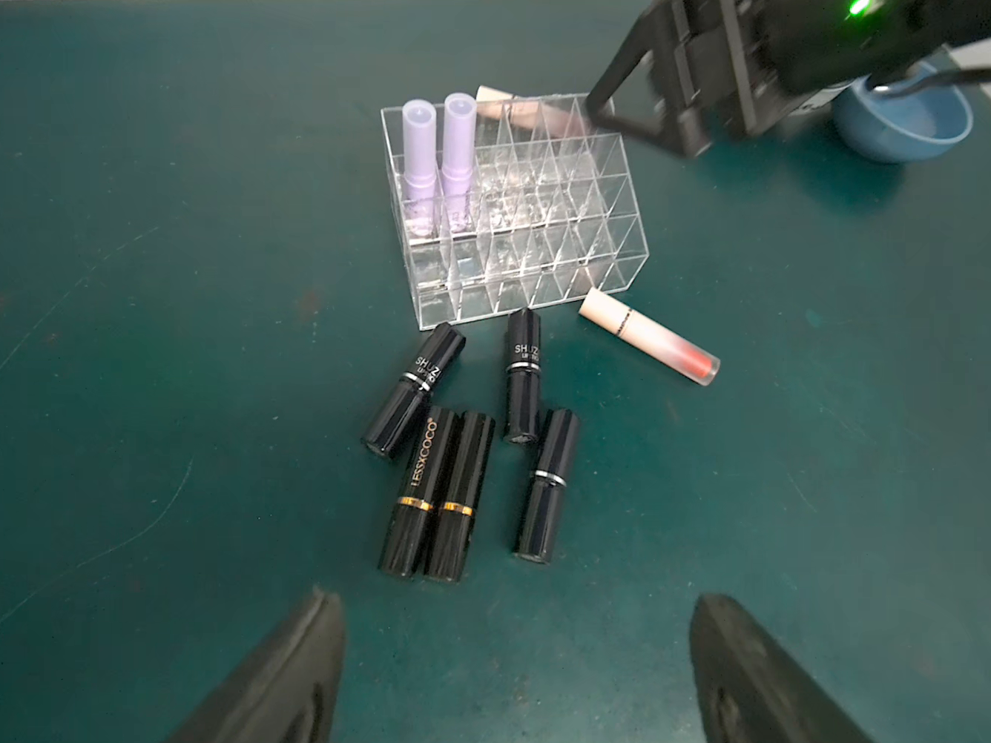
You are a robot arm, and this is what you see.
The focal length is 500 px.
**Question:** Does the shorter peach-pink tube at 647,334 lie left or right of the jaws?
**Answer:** Right

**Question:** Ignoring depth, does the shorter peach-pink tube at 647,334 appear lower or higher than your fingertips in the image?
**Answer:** Higher

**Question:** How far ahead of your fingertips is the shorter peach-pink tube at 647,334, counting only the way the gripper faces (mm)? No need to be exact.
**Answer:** 217 millimeters

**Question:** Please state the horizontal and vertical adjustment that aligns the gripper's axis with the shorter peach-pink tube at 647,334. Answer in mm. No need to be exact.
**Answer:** 81 millimeters to the right and 49 millimeters down

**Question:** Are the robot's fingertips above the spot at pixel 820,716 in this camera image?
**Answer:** Yes

